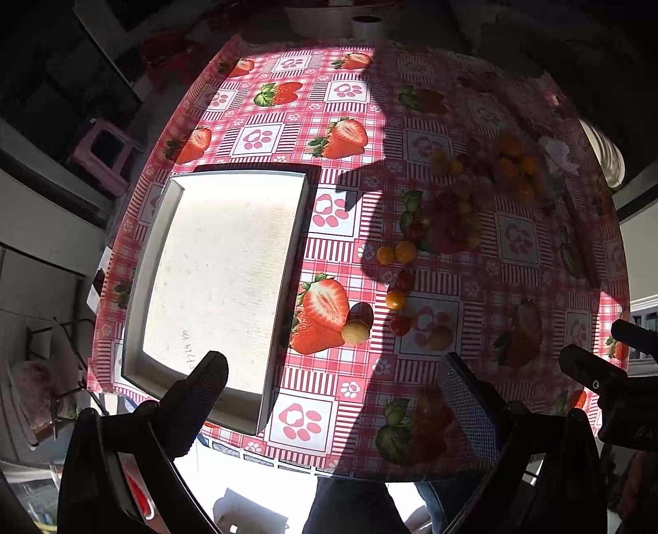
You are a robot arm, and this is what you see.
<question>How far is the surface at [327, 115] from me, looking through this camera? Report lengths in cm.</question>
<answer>33.3 centimetres</answer>
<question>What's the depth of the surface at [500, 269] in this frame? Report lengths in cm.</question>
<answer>26.3 centimetres</answer>
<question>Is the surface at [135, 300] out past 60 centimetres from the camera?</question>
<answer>No</answer>
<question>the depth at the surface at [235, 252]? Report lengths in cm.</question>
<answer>29.0 centimetres</answer>
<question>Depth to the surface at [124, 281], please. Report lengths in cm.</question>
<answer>27.5 centimetres</answer>
